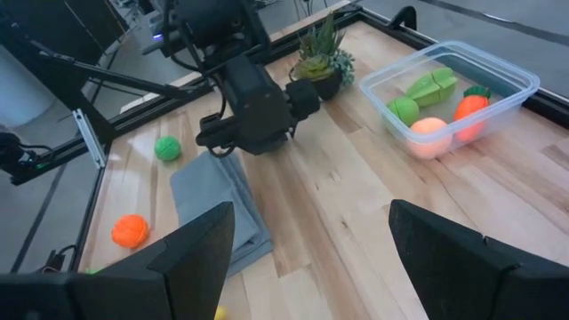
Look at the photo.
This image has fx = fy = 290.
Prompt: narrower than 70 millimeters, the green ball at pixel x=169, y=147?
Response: yes

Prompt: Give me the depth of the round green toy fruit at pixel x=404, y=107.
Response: 42.8 centimeters

